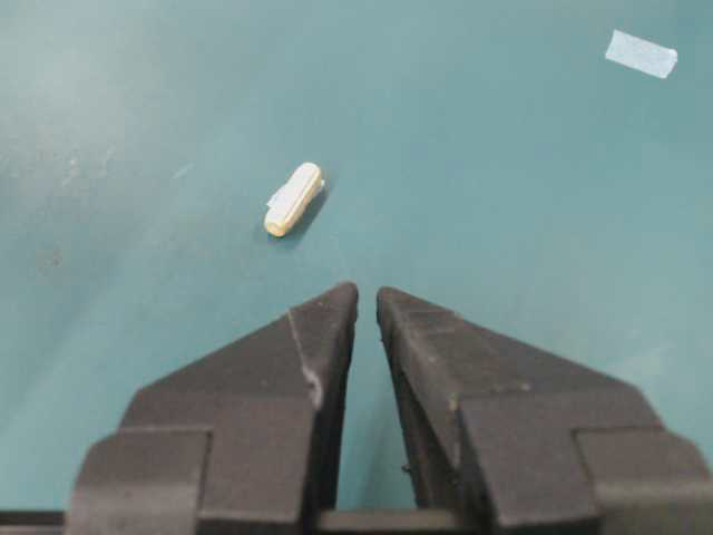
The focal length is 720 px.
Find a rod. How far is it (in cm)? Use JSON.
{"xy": [293, 201], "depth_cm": 20.7}
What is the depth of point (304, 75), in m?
0.238
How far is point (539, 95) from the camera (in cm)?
25.4
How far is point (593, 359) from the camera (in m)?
0.204
